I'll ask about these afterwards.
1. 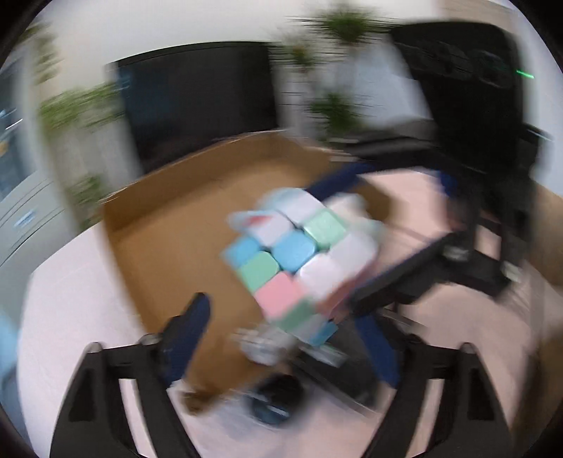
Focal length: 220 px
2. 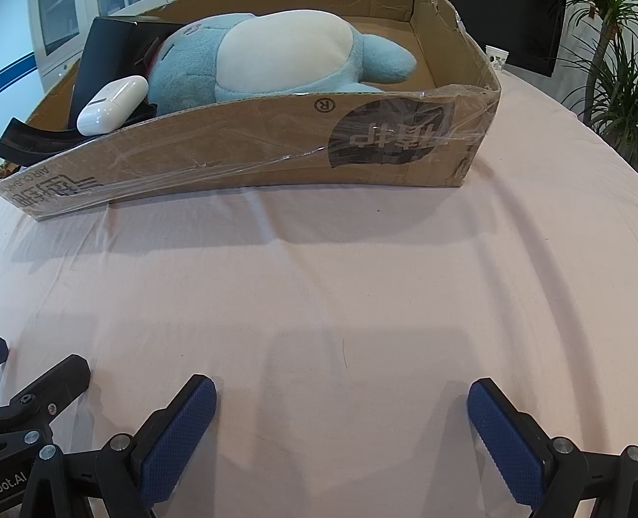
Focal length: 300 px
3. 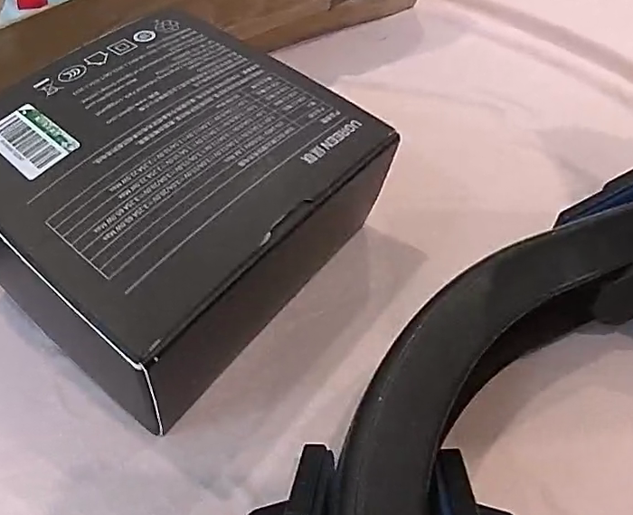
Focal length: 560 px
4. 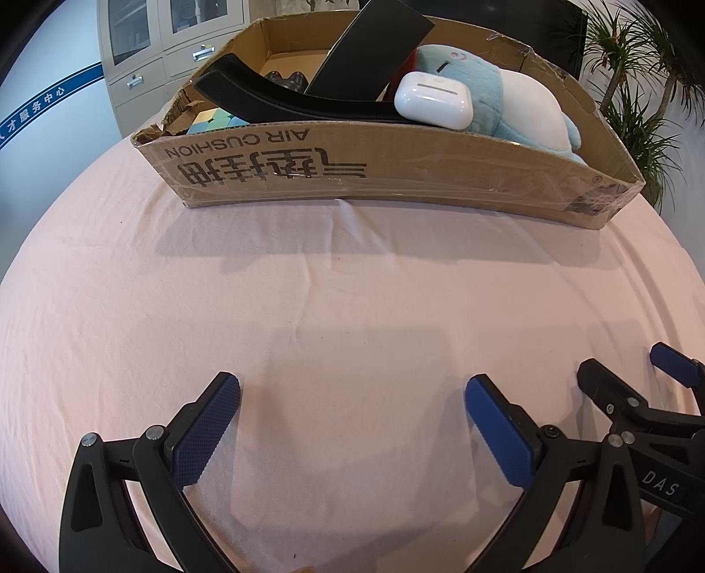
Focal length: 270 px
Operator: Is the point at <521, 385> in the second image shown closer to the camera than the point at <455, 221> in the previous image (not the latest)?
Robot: yes
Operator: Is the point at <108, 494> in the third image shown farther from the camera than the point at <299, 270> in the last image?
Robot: no
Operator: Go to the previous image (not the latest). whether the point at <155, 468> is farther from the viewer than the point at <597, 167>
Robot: no
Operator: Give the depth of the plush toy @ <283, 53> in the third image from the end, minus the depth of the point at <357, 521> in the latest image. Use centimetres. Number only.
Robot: 7
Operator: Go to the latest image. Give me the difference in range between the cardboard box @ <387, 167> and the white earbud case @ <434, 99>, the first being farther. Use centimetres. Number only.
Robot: 5
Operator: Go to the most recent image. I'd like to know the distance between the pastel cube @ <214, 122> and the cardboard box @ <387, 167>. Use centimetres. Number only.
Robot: 13
